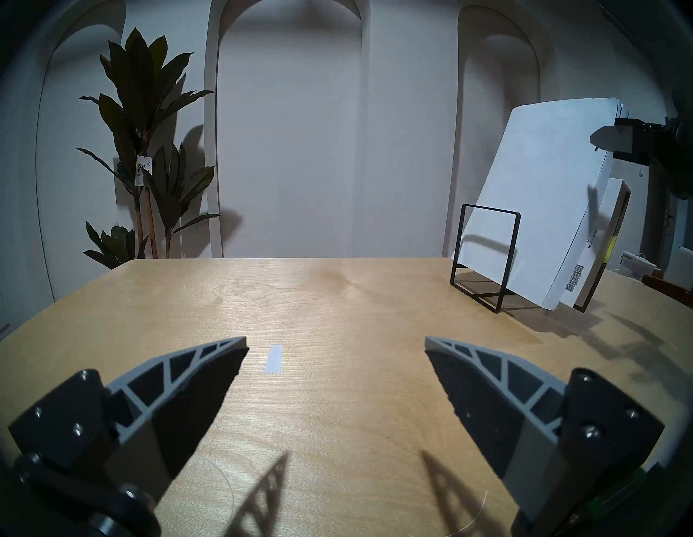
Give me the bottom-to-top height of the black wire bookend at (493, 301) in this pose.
It's 3.0 centimetres tall.

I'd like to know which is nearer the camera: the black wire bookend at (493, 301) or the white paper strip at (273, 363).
The white paper strip, I think.

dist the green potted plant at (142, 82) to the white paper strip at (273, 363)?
Roughly 120.2 centimetres in a straight line.

